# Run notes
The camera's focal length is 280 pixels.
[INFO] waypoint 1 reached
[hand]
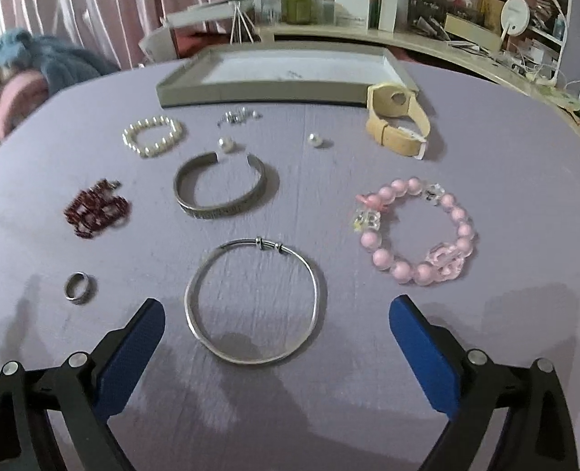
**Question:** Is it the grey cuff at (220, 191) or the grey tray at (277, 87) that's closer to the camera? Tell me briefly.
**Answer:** That would be the grey cuff.

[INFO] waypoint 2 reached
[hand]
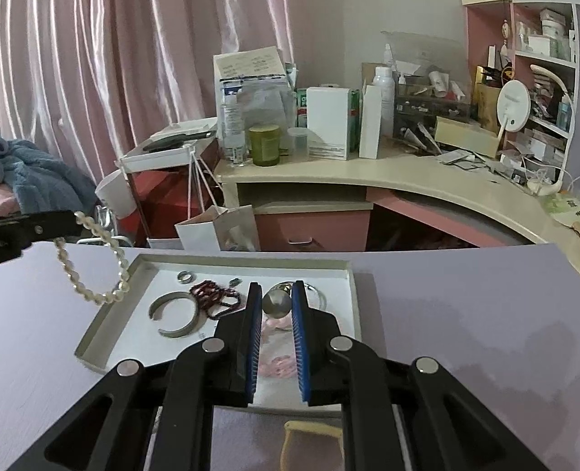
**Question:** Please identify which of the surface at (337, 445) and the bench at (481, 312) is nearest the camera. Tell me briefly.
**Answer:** That would be the surface at (337, 445).

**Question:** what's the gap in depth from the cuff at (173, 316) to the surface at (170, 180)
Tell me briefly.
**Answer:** Roughly 18.2 in.

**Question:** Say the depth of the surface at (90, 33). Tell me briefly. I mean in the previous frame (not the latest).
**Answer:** Approximately 30.7 in.

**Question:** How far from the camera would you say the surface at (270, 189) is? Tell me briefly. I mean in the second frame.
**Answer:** The surface at (270, 189) sits about 29.9 in away.

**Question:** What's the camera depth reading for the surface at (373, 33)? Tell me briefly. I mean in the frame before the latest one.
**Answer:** Roughly 24.8 in.

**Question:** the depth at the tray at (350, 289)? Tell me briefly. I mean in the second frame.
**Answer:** The depth is 12.6 in.

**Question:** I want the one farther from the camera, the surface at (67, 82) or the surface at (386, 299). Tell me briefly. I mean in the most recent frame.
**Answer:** Looks like the surface at (67, 82).

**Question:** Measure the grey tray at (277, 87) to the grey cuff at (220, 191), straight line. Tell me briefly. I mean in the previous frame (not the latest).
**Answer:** 5.7 in

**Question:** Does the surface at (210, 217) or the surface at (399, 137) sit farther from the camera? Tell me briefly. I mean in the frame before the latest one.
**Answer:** The surface at (399, 137) is the more distant one.

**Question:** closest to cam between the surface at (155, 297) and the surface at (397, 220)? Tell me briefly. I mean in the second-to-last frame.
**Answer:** The surface at (155, 297) sits closer.

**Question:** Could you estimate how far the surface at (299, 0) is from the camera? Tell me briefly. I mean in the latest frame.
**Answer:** 25.9 in from the camera.

